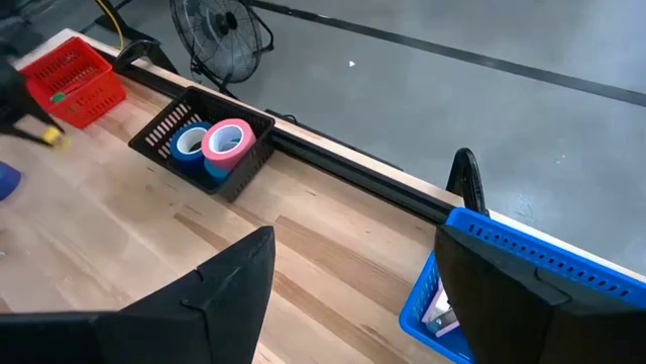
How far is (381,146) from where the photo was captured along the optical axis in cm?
147.0

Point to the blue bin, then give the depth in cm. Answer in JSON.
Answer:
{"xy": [569, 265], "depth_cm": 25.4}

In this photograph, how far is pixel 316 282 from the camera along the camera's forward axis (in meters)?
0.32

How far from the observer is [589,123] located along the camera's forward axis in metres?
1.36

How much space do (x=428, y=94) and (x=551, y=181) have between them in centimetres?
65.9

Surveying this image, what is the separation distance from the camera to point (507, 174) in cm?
129.9

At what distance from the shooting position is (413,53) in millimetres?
1769

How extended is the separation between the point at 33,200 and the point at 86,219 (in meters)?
0.10

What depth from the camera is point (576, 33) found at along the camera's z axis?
164.9 cm

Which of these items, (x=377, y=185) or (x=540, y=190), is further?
(x=540, y=190)

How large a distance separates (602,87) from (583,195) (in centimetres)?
60.0

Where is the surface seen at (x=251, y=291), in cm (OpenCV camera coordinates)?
(-1.9, 2.7, 8.2)

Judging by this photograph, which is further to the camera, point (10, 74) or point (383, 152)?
point (383, 152)

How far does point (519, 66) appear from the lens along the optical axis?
1594 millimetres

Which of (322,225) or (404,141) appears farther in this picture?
(404,141)

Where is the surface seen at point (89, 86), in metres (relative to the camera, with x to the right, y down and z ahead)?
(-0.354, -0.141, 0.478)

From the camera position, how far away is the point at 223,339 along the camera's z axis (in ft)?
0.22

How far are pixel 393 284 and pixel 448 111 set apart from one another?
1366 millimetres
